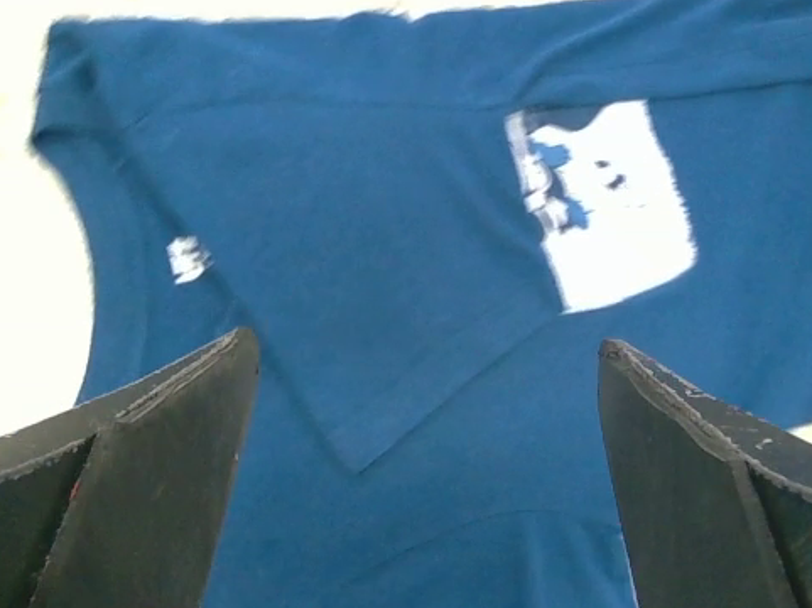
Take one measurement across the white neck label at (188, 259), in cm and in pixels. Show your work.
Physical size ≈ 2.2 cm
Edges: (184, 237), (193, 280)
Size in pixels = √((193 − 184)² + (280 − 237)²) = 44 px
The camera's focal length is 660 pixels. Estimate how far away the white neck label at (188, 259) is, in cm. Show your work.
Depth = focal length × physical size / size in pixels = 660 × 2.2 / 44 = 33.0 cm
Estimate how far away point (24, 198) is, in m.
0.315
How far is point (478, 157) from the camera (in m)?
0.388
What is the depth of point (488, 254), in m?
0.381
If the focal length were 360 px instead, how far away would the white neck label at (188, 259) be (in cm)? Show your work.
Depth = focal length × physical size / size in pixels = 360 × 2.2 / 44 = 18.0 cm
